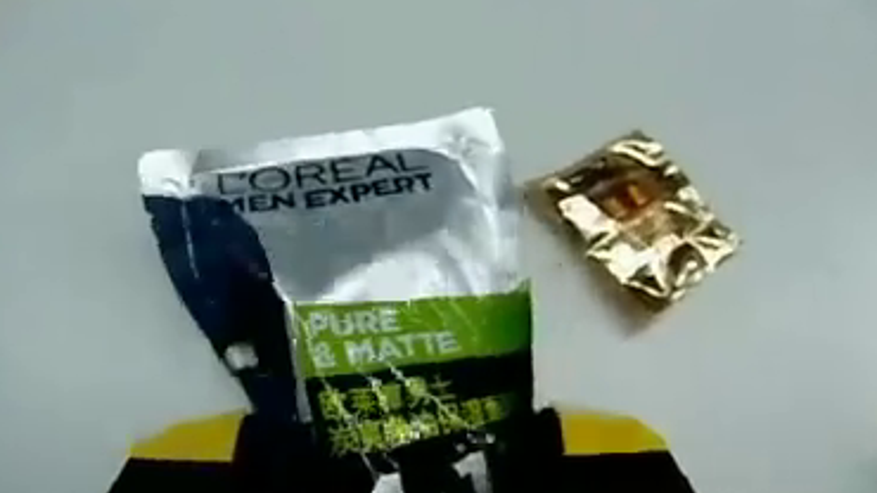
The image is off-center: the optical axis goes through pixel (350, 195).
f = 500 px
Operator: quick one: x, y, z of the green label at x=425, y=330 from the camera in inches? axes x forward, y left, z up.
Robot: (4.4, -0.4, -1.1)
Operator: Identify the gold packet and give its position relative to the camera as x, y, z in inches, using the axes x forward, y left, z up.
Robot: (6.3, -3.4, 0.0)
